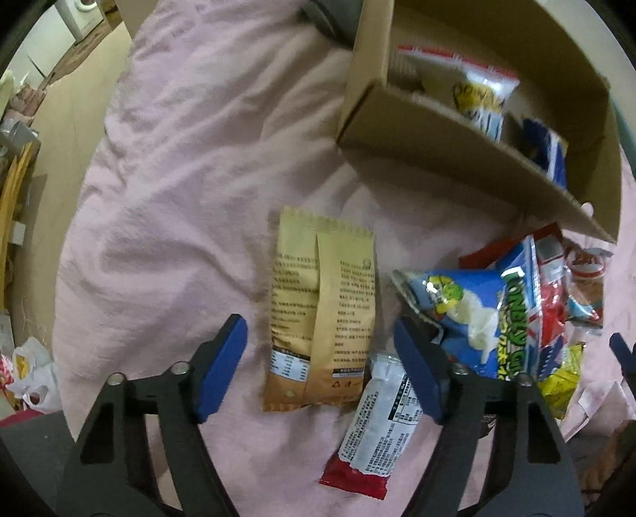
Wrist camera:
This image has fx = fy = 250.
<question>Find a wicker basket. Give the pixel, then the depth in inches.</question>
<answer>no wicker basket in this image</answer>
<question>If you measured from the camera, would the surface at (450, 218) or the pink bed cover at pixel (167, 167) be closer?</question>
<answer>pink bed cover at pixel (167, 167)</answer>
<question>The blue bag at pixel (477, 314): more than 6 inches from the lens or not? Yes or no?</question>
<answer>no</answer>
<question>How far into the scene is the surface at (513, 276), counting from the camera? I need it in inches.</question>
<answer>4.1</answer>
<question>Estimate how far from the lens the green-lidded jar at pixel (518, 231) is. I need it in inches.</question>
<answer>green-lidded jar not visible</answer>
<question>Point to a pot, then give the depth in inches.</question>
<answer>pot not found</answer>
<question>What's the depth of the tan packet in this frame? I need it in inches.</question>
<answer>4.5</answer>
